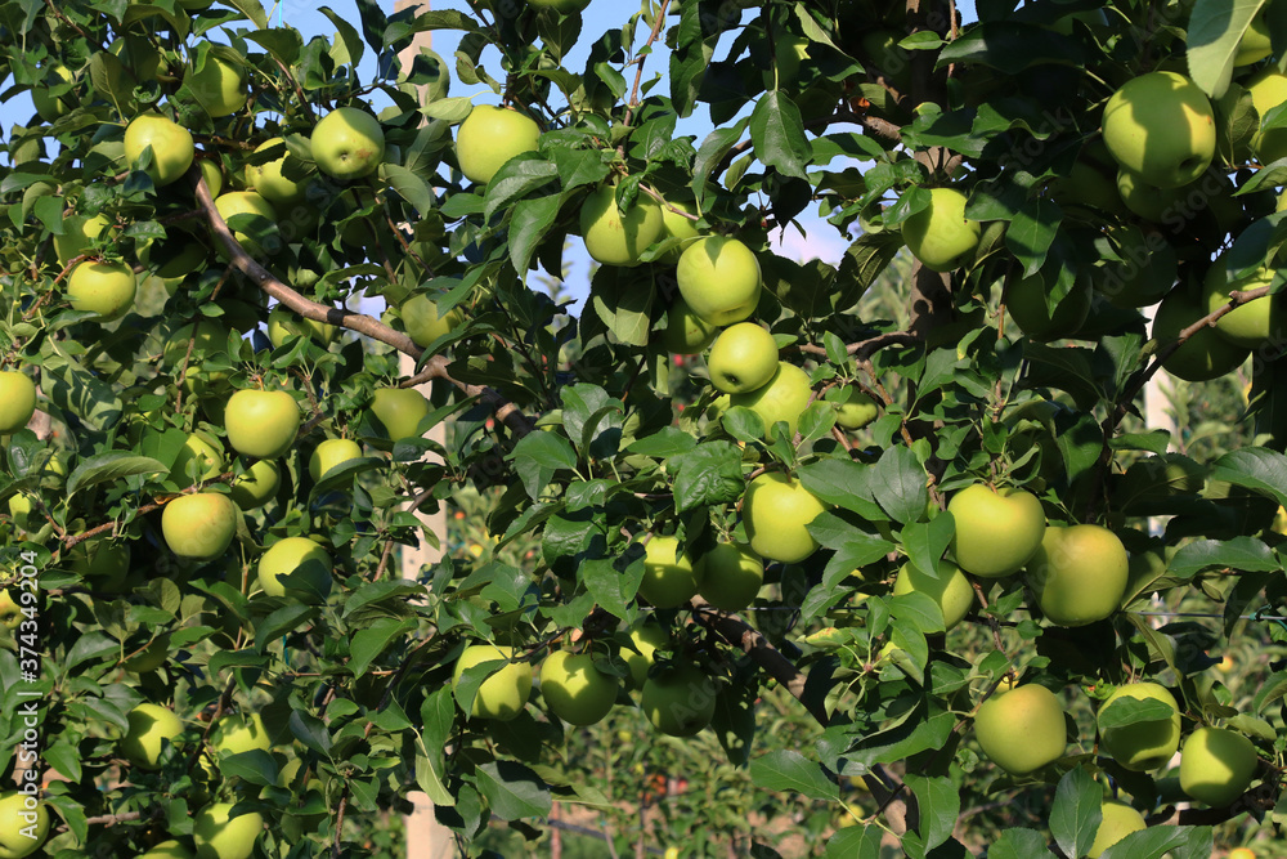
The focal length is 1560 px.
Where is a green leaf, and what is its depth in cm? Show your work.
Location: (1223, 556)
Edge pixels: (1166, 566), (1273, 554)
Size in the image = √((1273 - 1166)² + (566 - 554)²) = 108 px
Actual size ≈ 7.7 cm
Distance = focal length × actual size / size in the image = 1560 × 7.7 / 108 = 111.2 cm
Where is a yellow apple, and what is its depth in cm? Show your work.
Location: (995, 529)
Edge pixels: (953, 541), (1044, 517)
Size in the image = √((1044 - 953)² + (541 - 517)²) = 94 px
Actual size ≈ 6.8 cm
Distance = focal length × actual size / size in the image = 1560 × 6.8 / 94 = 112.9 cm
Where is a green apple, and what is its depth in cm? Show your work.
Location: (1161, 129)
Edge pixels: (1125, 84), (1198, 175)
Size in the image = √((1198 - 1125)² + (175 - 84)²) = 117 px
Actual size ≈ 7.9 cm
Distance = focal length × actual size / size in the image = 1560 × 7.9 / 117 = 105.3 cm
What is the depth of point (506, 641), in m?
1.313
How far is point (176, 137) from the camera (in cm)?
152.7
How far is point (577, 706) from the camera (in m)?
1.363
